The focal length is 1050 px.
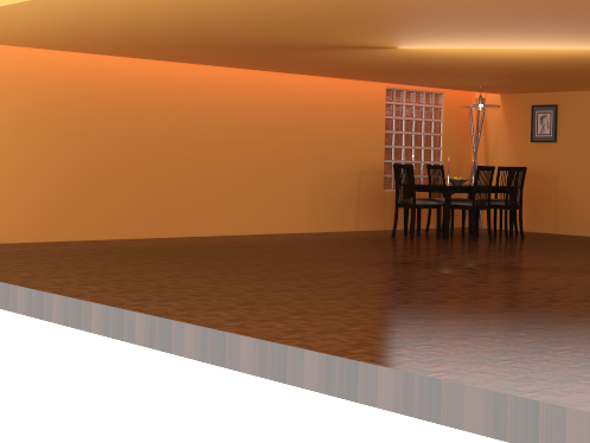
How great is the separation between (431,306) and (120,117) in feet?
16.4

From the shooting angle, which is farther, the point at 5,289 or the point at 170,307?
the point at 5,289

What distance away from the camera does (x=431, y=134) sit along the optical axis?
13.2 m

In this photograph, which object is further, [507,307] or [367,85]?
[367,85]

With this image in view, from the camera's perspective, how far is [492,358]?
4.39 meters

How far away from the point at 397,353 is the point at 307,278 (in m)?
2.74

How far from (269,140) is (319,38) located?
363 cm

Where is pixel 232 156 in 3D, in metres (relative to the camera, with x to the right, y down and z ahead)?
(-0.65, -0.68, 11.01)

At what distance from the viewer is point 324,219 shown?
39.3 ft

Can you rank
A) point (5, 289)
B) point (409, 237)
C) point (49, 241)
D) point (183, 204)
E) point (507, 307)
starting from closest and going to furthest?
point (507, 307) < point (5, 289) < point (49, 241) < point (183, 204) < point (409, 237)

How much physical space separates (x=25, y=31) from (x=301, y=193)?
4657mm

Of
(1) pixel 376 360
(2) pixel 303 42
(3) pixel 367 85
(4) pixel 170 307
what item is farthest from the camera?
(3) pixel 367 85

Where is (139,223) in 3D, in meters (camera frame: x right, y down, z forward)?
(-1.53, 0.02, 10.26)

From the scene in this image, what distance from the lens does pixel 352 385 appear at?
4.26 metres

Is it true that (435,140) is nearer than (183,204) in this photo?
No

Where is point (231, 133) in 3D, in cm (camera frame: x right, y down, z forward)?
(-67, -93, 1099)

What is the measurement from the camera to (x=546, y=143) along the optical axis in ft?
42.4

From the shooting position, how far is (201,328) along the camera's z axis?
4.98 meters

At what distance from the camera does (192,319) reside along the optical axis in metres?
5.20

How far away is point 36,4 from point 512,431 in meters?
4.05

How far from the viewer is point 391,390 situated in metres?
4.10

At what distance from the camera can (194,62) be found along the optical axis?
9879 millimetres

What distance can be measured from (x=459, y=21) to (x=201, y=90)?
174 inches
